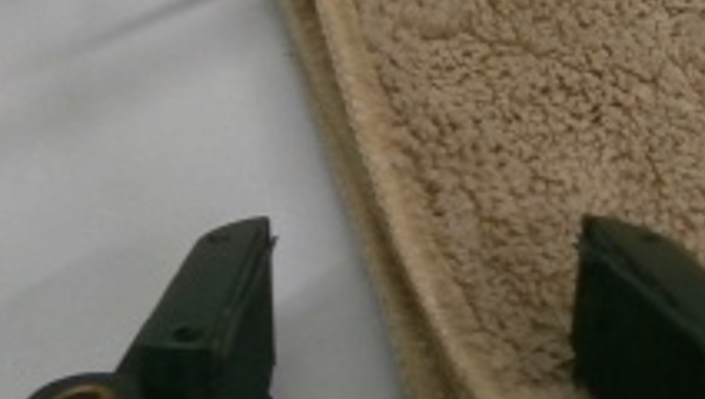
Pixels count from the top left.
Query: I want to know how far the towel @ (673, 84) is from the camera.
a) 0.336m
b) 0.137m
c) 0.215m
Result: b) 0.137m
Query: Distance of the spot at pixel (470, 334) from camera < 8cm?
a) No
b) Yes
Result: a) No
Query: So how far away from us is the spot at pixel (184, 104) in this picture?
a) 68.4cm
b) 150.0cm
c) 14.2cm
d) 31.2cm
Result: c) 14.2cm
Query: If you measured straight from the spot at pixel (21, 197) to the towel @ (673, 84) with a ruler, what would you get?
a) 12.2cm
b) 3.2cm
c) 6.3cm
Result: a) 12.2cm
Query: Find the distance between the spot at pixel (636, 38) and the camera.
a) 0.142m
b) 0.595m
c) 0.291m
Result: a) 0.142m
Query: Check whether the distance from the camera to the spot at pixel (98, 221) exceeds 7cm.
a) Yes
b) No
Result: a) Yes
